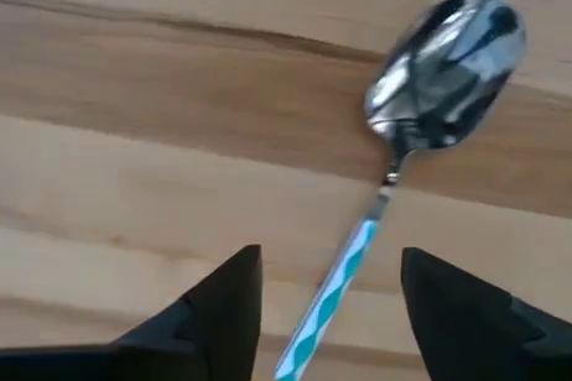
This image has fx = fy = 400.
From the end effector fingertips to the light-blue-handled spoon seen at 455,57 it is 6.2 centimetres.
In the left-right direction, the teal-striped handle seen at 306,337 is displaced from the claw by 1.0 centimetres to the left.
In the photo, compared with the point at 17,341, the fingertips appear higher.
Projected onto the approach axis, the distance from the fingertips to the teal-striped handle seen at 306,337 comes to 4.9 centimetres.
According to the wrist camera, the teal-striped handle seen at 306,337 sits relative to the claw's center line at 6.8 centimetres down.
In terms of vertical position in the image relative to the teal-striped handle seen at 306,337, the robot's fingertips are further up.
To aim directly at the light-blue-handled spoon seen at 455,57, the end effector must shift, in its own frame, up.
